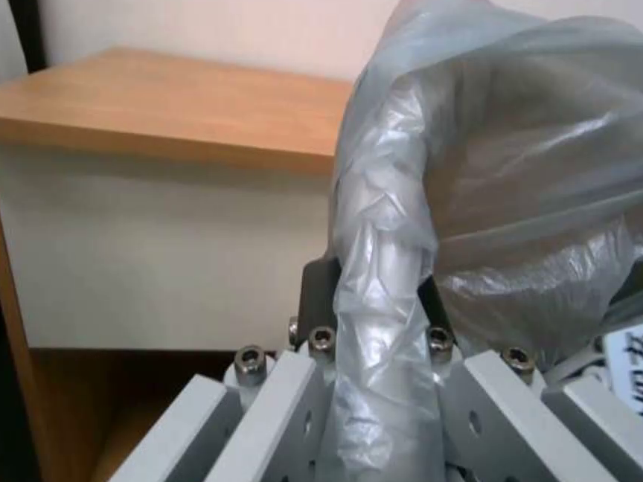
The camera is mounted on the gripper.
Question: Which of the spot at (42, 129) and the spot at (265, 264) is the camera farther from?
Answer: The spot at (265, 264).

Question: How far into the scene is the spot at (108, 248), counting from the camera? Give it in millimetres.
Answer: 300 mm.

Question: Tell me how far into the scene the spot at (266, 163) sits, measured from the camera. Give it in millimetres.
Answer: 277 mm.

